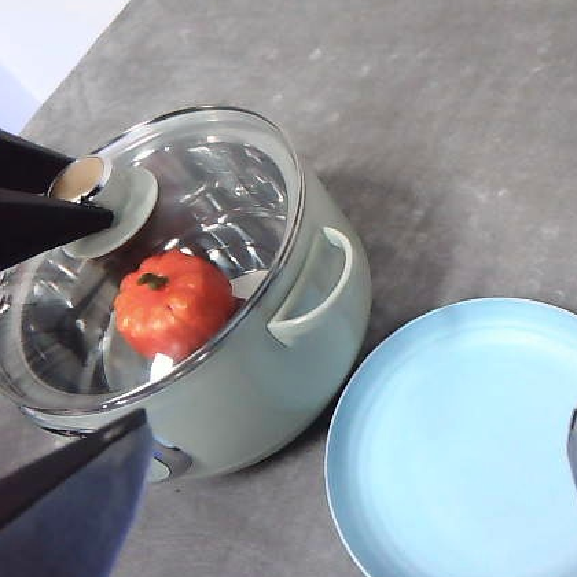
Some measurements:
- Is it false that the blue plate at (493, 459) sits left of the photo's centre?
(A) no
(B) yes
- B
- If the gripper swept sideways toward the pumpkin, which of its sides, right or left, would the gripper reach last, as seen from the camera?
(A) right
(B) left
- B
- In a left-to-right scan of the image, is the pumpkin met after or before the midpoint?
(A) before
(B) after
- A
